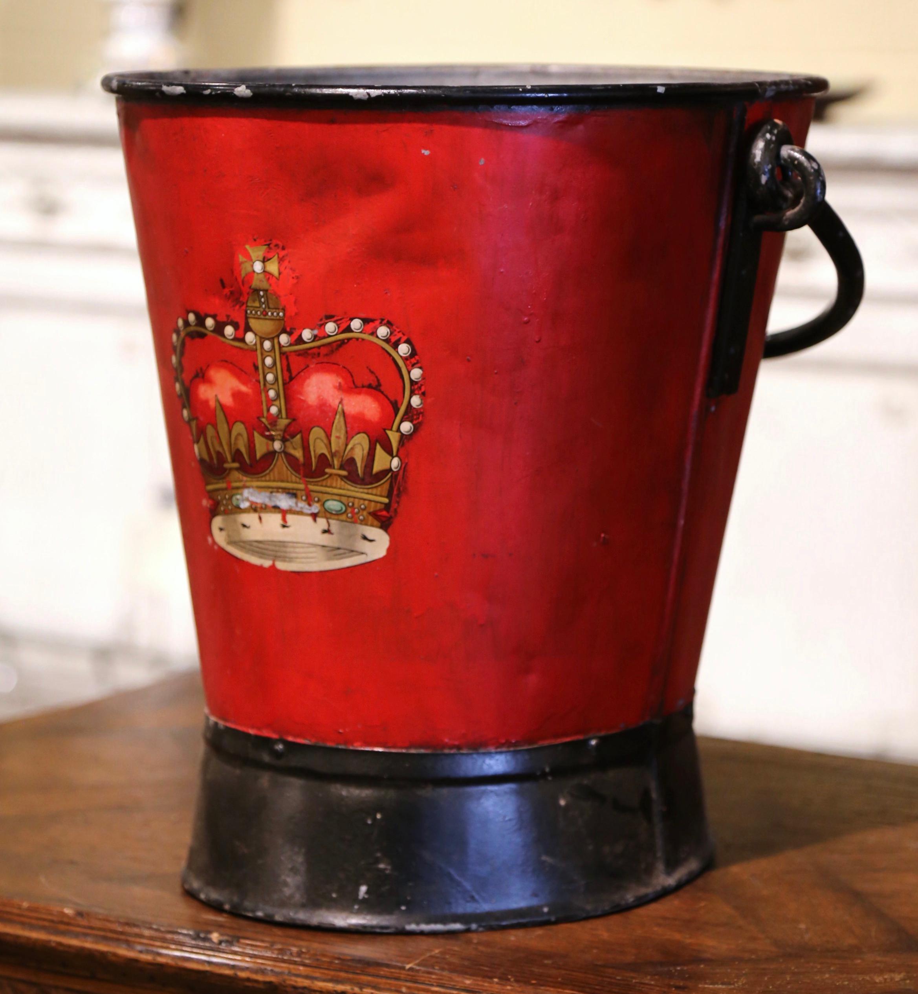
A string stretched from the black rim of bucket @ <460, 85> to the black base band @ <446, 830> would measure 28.7 centimeters.
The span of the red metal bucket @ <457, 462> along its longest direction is 33.0 centimeters.
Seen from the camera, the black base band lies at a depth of 79.8 centimeters.
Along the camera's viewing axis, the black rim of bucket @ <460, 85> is 71.7 centimeters out.
